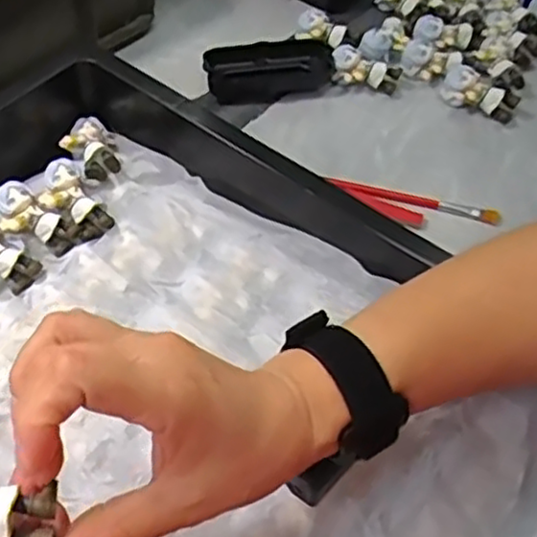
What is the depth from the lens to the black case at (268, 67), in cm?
61.6
